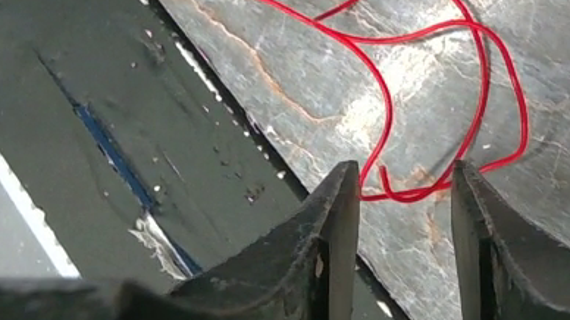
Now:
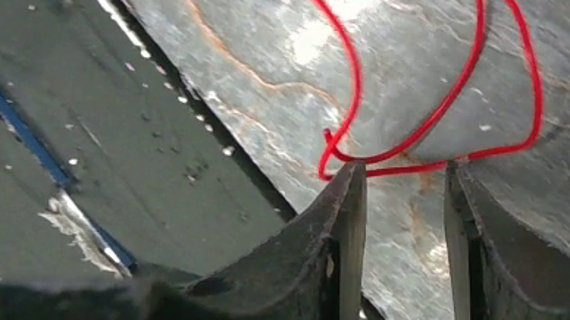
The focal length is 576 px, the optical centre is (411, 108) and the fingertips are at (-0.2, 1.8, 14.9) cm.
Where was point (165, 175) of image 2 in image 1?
[229, 197]
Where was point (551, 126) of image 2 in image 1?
[538, 143]
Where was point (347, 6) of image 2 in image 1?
[375, 53]
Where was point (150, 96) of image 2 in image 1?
[221, 131]
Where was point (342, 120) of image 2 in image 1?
[373, 146]
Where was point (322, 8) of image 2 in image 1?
[356, 55]
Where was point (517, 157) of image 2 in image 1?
[513, 170]
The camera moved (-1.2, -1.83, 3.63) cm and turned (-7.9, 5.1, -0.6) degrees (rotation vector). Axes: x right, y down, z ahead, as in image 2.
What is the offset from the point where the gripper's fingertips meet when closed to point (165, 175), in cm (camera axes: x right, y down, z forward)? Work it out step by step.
Match in image 1: (229, 197)
Lens distortion: small
Corrected for the turn = (229, 197) rotated by (7.9, -5.1, 0.6) degrees = (173, 116)
Disparity in y = 116 − 175 = -59 px
Pixels from centre = 116 − 108 = 8 px
Depth = (focal length × move down − pixels from centre × move ahead) ÷ disparity = (576 × (-1.83) − 8 × 3.63) ÷ (-59) = (-1054.08 − 29.04) ÷ (-59) = -1083.12 ÷ (-59) = 18.4 cm
Right of the camera = (x − centre x) × depth ÷ focal length = (165 − 411) × 18.4 ÷ 576 = -7.9 cm
Down from the camera = (y − centre y) × depth ÷ focal length = (175 − 108) × 18.4 ÷ 576 = 2.1 cm
Offset = (right, down, depth) − fingertips = (-7.9, 2.1, 18.4) − (-0.2, 1.8, 14.9) = (-7.7, 0.3, 3.5) cm
Is that point where the fingertips would close? no
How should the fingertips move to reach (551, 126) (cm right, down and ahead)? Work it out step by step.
Match in image 1: (538, 143)
Lens distortion: small
Corrected for the turn = (538, 143) rotated by (7.9, -5.1, 0.6) degrees = (485, 65)
Disparity in x = 485 − 551 = -66 px
Pixels from centre = 485 − 411 = 74 px
Depth = (focal length × move right − pixels from centre × move ahead) ÷ disparity = (576 × (-1.2) − 74 × 3.63) ÷ (-66) = (-691.2 − 268.62) ÷ (-66) = -959.82 ÷ (-66) = 14.5 cm
Right of the camera = (x − centre x) × depth ÷ focal length = (551 − 411) × 14.5 ÷ 576 = 3.5 cm
Down from the camera = (y − centre y) × depth ÷ focal length = (126 − 108) × 14.5 ÷ 576 = 0.5 cm
Offset = (right, down, depth) − fingertips = (3.5, 0.5, 14.5) − (-0.2, 1.8, 14.9) = (3.7, -1.3, -0.4) cm
Is that point where the fingertips would close? maybe
